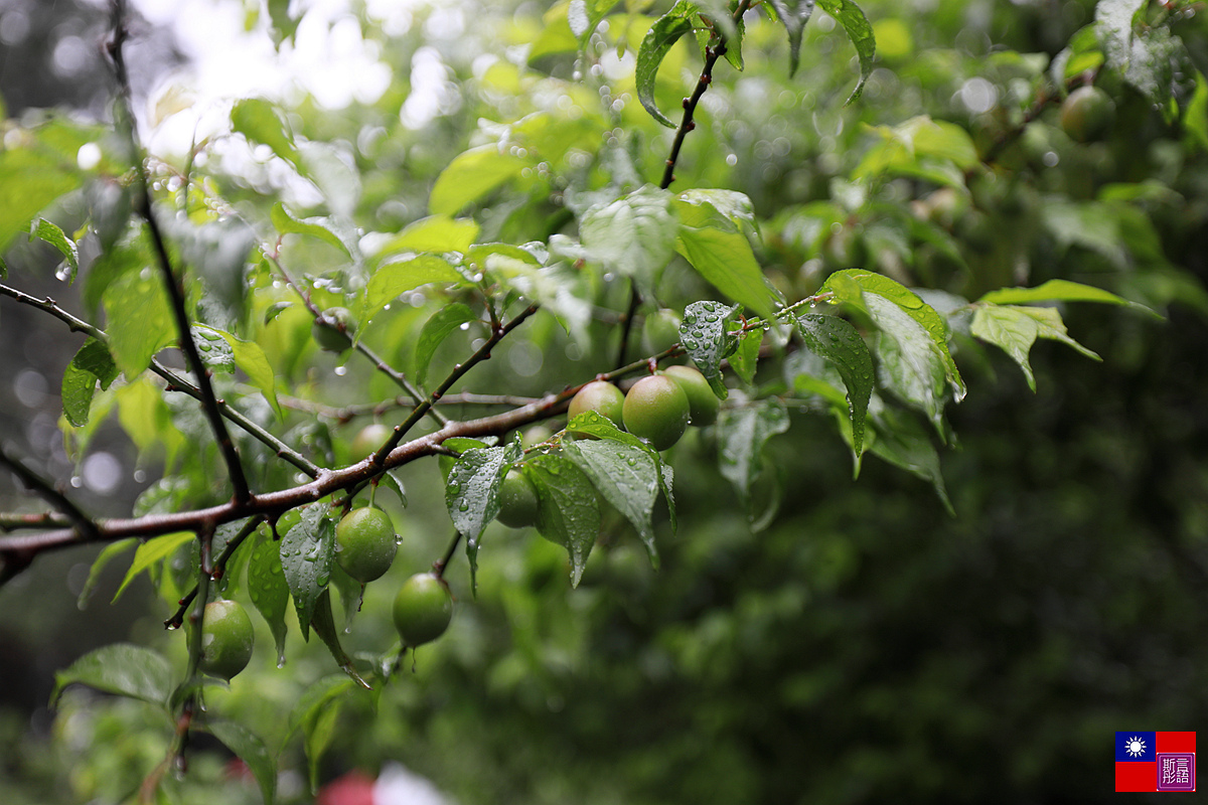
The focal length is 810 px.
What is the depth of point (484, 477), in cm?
30.6
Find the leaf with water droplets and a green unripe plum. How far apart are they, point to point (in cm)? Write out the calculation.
Leaf with water droplets: pixel (477, 492), depth ≈ 30.3 cm
Green unripe plum: pixel (224, 639), depth ≈ 31.9 cm
Offset across the image ≈ 11.8 cm
Depth offset = 31.9 - 30.3 = 1.6 cm
Distance = √(offset across the image² + depth offset²) = √(11.8² + 1.6²) = 11.9 cm
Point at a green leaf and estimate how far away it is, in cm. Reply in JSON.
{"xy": [1053, 294], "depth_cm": 38.5}
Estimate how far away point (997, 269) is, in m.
0.545
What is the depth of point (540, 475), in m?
0.329
